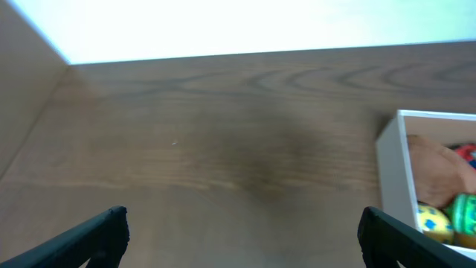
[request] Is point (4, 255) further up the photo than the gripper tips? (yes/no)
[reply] No.
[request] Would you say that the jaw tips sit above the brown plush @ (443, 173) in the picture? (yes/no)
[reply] No.
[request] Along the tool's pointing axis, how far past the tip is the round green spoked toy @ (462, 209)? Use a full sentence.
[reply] The fingertips would draw level with the round green spoked toy @ (462, 209) after a forward move of 15.5 cm.
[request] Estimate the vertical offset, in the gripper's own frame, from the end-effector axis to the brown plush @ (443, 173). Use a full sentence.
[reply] The up/down offset of the brown plush @ (443, 173) from the tool axis, in the tool frame, is 11.5 cm down.
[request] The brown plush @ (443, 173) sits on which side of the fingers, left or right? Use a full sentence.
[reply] Compared with the jaws, the brown plush @ (443, 173) is off to the right.
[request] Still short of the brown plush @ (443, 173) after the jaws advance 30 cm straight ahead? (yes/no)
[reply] No
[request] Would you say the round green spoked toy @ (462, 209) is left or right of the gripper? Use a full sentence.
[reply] The round green spoked toy @ (462, 209) lies to the gripper's right.
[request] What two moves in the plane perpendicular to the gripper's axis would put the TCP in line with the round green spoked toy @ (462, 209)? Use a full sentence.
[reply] The in-plane displacement from the gripper axis to the round green spoked toy @ (462, 209) amounts to 27.5 cm right and 14.1 cm down.
